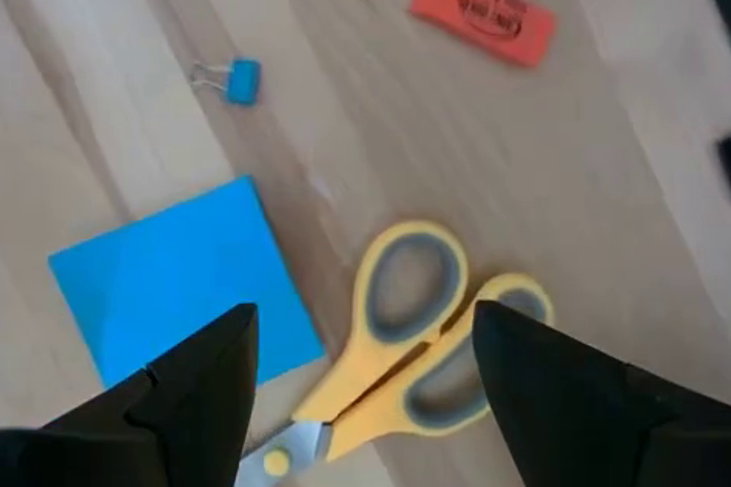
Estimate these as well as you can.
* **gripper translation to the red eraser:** Right: 4.5cm / up: 6.7cm / forward: 8.3cm
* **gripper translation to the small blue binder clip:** Left: 3.9cm / up: 4.6cm / forward: 8.0cm
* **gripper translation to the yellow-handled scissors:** Right: 2.7cm / down: 3.7cm / forward: 5.2cm
